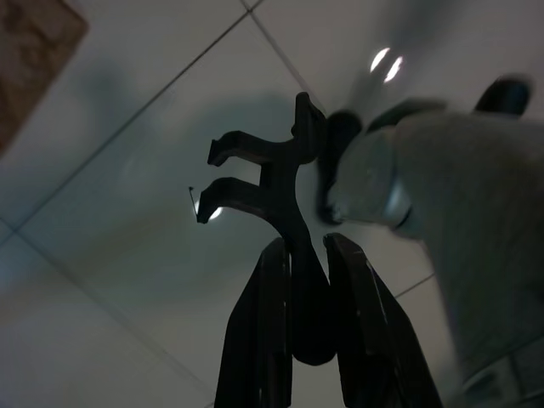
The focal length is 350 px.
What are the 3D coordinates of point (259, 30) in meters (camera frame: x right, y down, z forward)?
(-0.025, -0.278, 0.554)

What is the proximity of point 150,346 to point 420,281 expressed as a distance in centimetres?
56.9

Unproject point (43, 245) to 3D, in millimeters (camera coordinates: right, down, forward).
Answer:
(-461, 84, 687)

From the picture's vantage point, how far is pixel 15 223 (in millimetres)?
666

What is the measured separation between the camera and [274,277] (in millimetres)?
82

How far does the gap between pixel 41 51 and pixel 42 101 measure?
0.080 meters

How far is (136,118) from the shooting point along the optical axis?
1.950 ft

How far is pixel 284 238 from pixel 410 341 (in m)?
0.052

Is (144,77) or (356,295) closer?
(356,295)

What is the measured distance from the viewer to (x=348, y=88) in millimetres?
583

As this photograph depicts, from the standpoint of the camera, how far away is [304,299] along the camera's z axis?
97mm

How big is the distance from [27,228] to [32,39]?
347 mm

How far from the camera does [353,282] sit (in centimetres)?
8.0

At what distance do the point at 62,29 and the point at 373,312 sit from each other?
2.153ft

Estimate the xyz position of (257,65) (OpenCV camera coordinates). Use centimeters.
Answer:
(-2.8, -22.7, 57.1)

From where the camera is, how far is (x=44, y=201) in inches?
25.62

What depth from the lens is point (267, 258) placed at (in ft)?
0.293

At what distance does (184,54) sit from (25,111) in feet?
0.951

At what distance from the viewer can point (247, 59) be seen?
1.861ft
